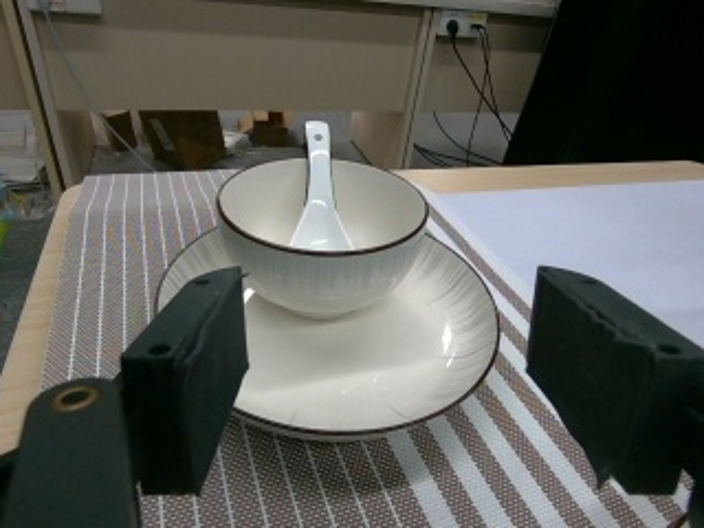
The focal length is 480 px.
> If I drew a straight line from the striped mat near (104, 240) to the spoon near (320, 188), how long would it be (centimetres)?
16.6 centimetres
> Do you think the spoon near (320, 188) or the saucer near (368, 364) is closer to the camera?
the saucer
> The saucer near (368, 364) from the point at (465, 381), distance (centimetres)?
5.4 centimetres
